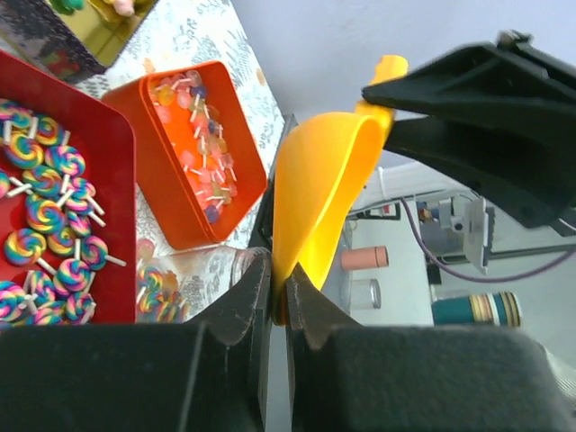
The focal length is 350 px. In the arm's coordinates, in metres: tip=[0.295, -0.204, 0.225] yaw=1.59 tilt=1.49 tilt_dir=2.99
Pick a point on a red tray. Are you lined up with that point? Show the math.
Red tray: at (103, 135)
Going straight down, the gripper lands at: (7, 308)
Gap right in the picture ≈ 0.011 m
Gap up in the picture ≈ 0.145 m
Picture right, in the arm's axes = (cos(yaw), sin(yaw)) = (cos(1.59), sin(1.59)) = (-0.019, 1.000)
Picture up, in the arm's axes = (-sin(yaw), cos(yaw)) = (-1.000, -0.019)
Move = gap right · picture right + gap up · picture up = 0.011 · (-0.019, 1.000) + 0.145 · (-1.000, -0.019) = (-0.145, 0.008) m
Target = tip + move = (0.295, -0.204) + (-0.145, 0.008) = (0.150, -0.196) m
Distance to move = √((-0.145)² + 0.008²) = 0.145 m
Lined up (within 0.02 m)? 0.145 ≥ 0.02, so no
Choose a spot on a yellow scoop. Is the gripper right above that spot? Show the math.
Yellow scoop: at (328, 157)
Going straight down, the gripper lands at: (7, 308)
Gap right in the picture ≈ -0.018 m, after correcting for the viewing angle (in raw pixels, the point is right of the landing spot)
Gap up in the picture ≈ 0.032 m
Picture right, in the arm's axes = (cos(yaw), sin(yaw)) = (cos(1.59), sin(1.59)) = (-0.019, 1.000)
Picture up, in the arm's axes = (-sin(yaw), cos(yaw)) = (-1.000, -0.019)
Move = gap right · picture right + gap up · picture up = -0.018 · (-0.019, 1.000) + 0.032 · (-1.000, -0.019) = (-0.032, -0.019) m
Target = tip + move = (0.295, -0.204) + (-0.032, -0.019) = (0.263, -0.223) m
Distance to move = √((-0.032)² + (-0.019)²) = 0.037 m
Lined up (within 0.02 m)? 0.037 ≥ 0.02, so no
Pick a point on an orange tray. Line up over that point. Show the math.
Orange tray: at (163, 182)
Going straight down, the gripper lands at: (7, 308)
Gap right in the picture ≈ 0.087 m
Gap up in the picture ≈ 0.147 m
Picture right, in the arm's axes = (cos(yaw), sin(yaw)) = (cos(1.59), sin(1.59)) = (-0.019, 1.000)
Picture up, in the arm's axes = (-sin(yaw), cos(yaw)) = (-1.000, -0.019)
Move = gap right · picture right + gap up · picture up = 0.087 · (-0.019, 1.000) + 0.147 · (-1.000, -0.019) = (-0.149, 0.084) m
Target = tip + move = (0.295, -0.204) + (-0.149, 0.084) = (0.146, -0.120) m
Distance to move = √((-0.149)² + 0.084²) = 0.171 m
Already lined up (within 0.02 m)? 0.171 ≥ 0.02, so no
